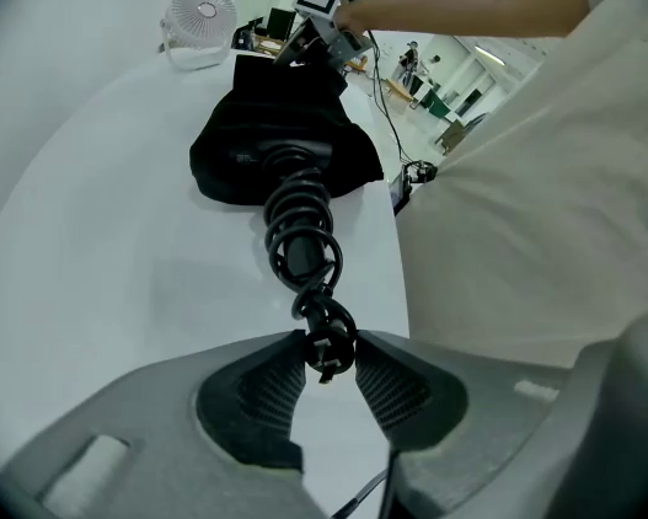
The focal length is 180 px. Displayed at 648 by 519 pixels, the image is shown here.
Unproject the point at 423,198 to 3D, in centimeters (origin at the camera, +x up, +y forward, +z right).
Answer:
(10.7, 29.3, 17.8)

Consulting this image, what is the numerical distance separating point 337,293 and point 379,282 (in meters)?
0.05

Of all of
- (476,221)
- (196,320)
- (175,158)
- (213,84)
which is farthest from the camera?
(213,84)

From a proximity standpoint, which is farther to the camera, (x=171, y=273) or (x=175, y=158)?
(x=175, y=158)

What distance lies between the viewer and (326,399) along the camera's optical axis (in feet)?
0.48

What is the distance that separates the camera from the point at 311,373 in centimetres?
15.3

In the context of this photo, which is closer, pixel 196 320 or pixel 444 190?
pixel 196 320

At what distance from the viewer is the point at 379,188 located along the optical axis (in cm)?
26.0

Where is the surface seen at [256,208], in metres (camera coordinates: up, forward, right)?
(0.053, 0.186, -0.072)

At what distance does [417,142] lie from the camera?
8.779 feet

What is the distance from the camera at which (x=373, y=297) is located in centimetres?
19.7

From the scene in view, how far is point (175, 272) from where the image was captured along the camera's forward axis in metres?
0.14

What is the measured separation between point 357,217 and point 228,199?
15.0cm

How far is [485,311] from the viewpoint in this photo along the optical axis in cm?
17.4

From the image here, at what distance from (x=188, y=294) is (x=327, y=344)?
0.12 metres

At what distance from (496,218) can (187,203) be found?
1.154ft

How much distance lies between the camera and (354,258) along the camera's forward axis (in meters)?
0.20

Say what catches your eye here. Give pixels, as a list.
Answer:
- black hair dryer (296, 193)
